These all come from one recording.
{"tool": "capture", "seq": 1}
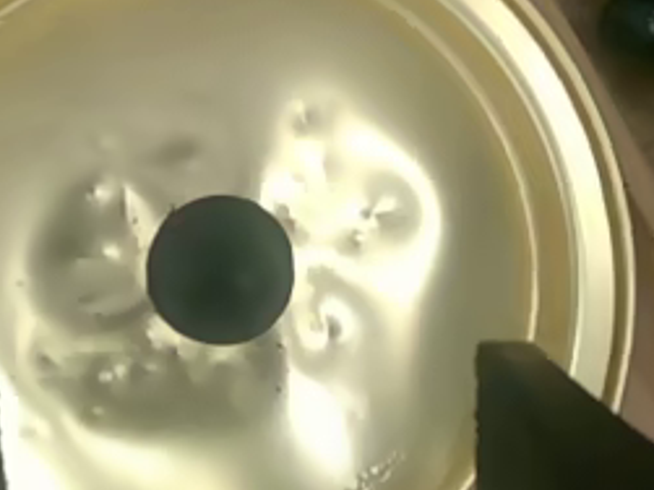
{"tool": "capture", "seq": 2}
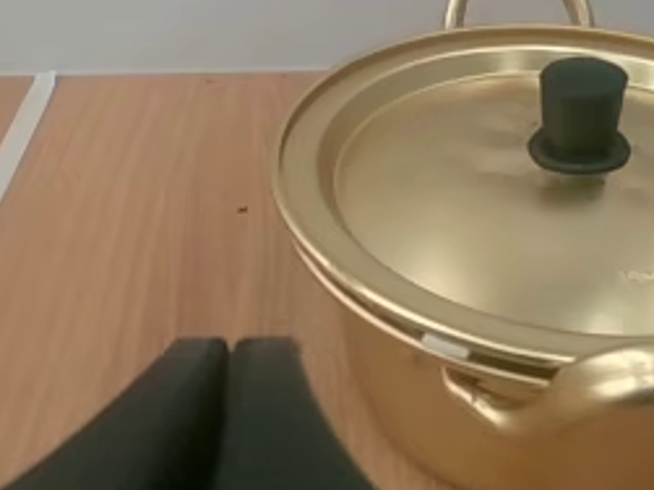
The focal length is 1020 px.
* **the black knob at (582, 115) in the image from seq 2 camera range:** 11 inches.
